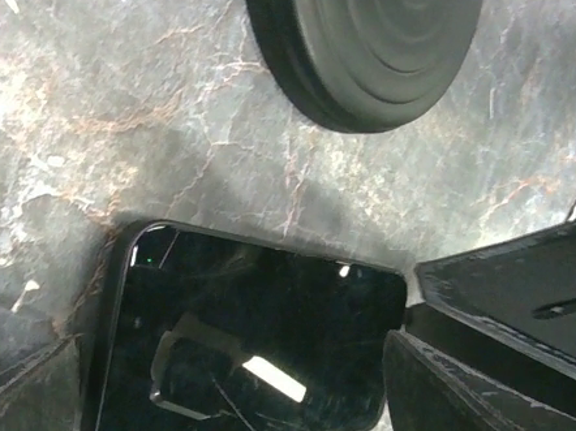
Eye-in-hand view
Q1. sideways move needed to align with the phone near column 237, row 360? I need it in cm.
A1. For the phone near column 237, row 360: 0.2 cm to the right.

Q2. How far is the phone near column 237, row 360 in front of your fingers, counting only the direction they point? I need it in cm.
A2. About 1.2 cm, forward only.

